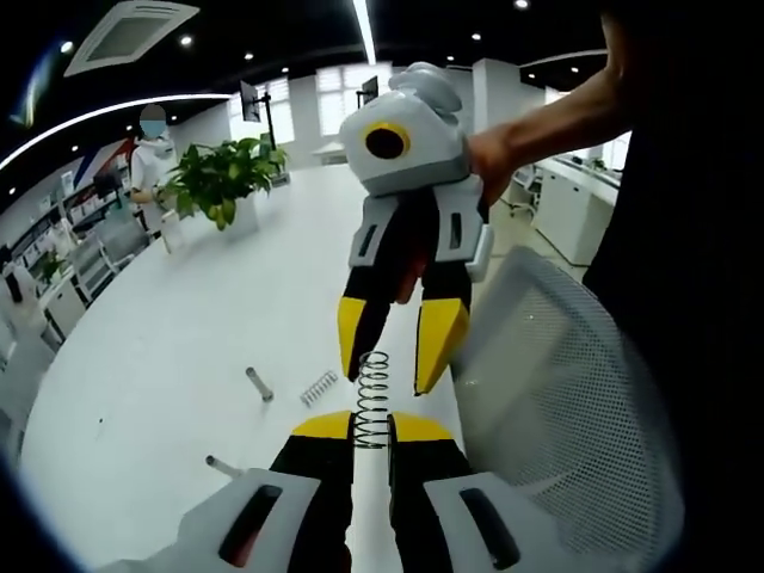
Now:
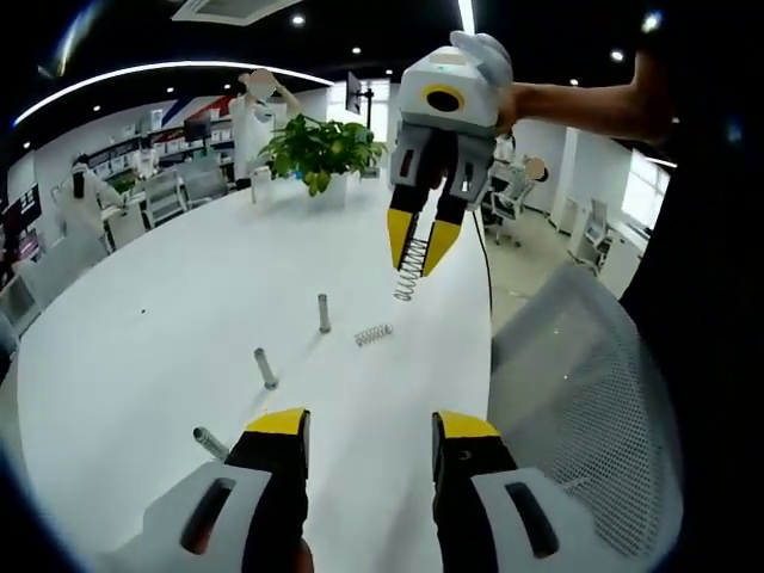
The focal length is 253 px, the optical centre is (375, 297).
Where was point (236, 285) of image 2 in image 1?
[172, 364]
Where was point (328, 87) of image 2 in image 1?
[227, 101]
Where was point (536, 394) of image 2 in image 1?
[509, 395]
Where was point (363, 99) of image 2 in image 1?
[261, 105]
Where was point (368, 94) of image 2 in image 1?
[265, 99]
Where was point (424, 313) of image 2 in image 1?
hidden
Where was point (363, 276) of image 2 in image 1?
[291, 313]
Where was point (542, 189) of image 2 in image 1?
hidden
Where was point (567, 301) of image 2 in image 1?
[521, 295]
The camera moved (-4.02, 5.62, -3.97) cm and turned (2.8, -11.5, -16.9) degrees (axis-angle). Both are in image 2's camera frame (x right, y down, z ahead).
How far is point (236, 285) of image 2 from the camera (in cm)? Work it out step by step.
Match in image 1: (172, 364)
Lens distortion: too large to triangulate
Depth by eye ~ 41.6 cm
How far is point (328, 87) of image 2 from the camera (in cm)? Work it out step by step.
Match in image 1: (227, 101)
Lens distortion: too large to triangulate
Depth by eye ~ 437.9 cm
